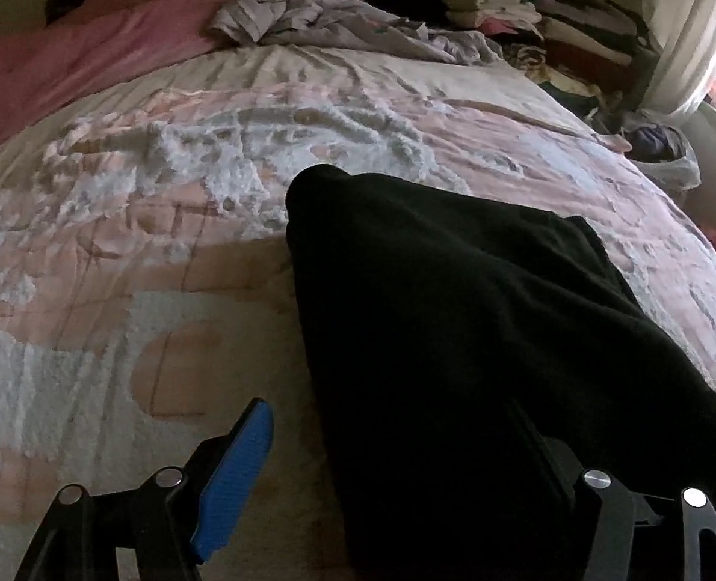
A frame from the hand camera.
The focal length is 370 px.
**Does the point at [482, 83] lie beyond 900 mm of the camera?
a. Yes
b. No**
b

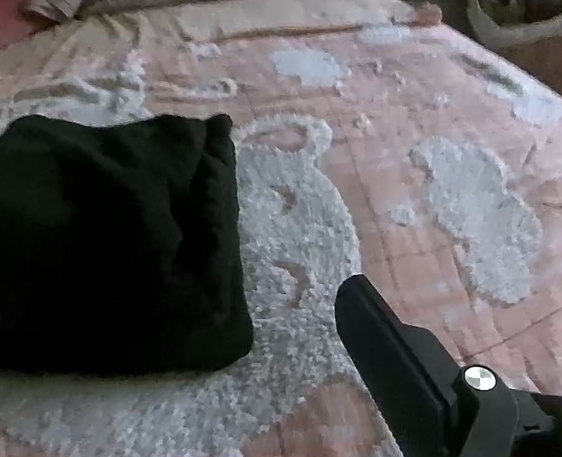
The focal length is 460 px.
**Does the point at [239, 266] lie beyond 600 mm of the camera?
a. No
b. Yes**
a

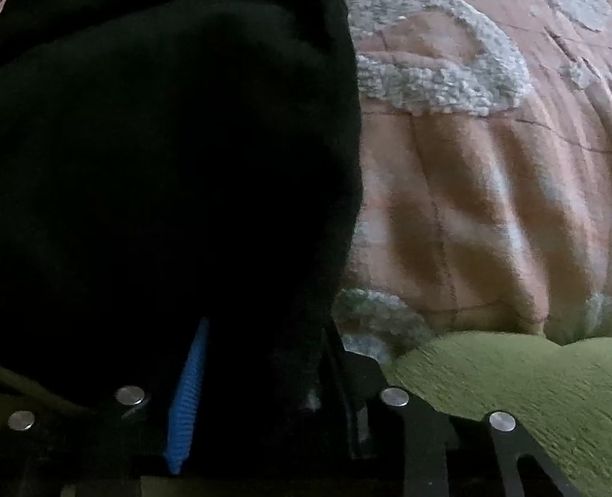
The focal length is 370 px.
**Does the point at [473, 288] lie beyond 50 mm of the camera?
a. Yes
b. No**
a

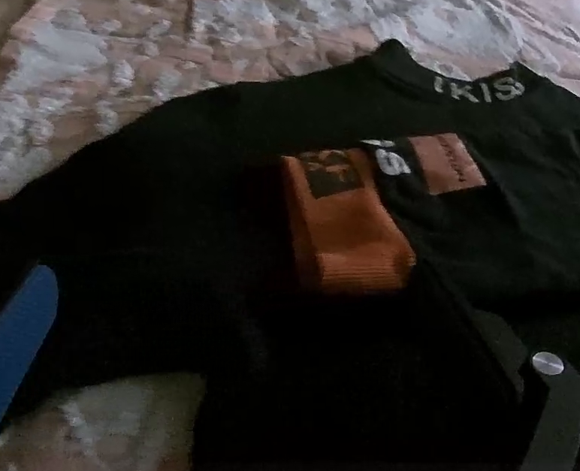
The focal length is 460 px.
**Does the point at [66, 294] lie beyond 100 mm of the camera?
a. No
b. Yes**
b

